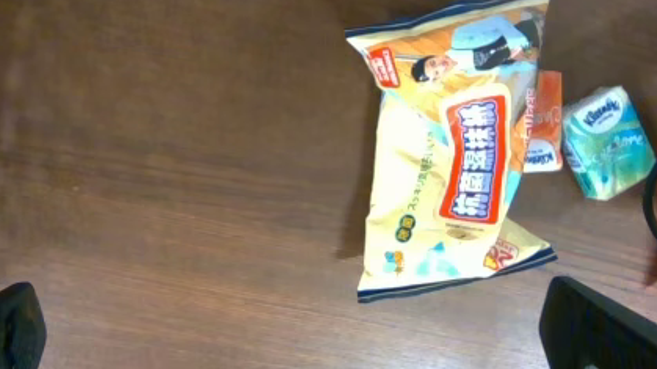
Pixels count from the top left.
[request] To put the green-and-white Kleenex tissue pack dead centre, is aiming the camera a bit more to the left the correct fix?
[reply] no
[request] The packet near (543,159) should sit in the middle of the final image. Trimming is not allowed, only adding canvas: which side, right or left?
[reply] right
